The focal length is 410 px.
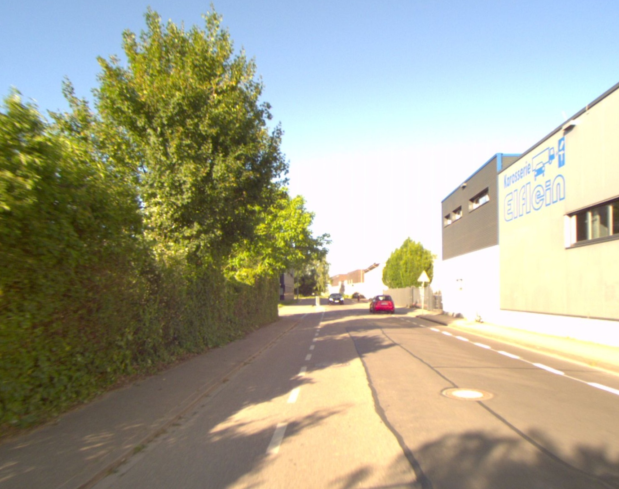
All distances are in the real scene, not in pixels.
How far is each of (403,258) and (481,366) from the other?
130 ft

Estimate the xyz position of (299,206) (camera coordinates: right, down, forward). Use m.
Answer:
(-0.52, -2.24, 25.84)

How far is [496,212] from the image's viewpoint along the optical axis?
789 inches

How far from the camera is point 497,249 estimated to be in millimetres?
19314

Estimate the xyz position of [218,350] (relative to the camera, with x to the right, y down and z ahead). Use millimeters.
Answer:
(-2720, 3248, 12256)

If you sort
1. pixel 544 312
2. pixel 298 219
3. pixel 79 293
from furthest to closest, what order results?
1. pixel 298 219
2. pixel 544 312
3. pixel 79 293

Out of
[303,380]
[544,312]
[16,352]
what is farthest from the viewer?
[544,312]

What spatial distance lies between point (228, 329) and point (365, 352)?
565 cm

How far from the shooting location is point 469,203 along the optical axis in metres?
23.9

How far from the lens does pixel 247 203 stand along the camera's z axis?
37.1ft

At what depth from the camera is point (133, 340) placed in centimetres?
802

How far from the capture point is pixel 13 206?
4.51 meters

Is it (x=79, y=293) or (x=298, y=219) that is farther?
(x=298, y=219)

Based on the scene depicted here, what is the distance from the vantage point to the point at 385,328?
20.6 meters

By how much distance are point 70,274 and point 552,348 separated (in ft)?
44.6

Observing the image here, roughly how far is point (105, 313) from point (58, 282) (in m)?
1.31

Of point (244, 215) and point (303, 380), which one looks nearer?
point (303, 380)

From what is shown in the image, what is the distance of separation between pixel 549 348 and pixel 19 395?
44.5ft

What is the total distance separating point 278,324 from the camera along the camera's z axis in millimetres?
22552

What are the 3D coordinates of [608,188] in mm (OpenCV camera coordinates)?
(8638, -1566, 11630)

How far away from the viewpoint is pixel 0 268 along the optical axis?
186 inches

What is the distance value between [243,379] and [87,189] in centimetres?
477

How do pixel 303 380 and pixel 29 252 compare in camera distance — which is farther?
pixel 303 380
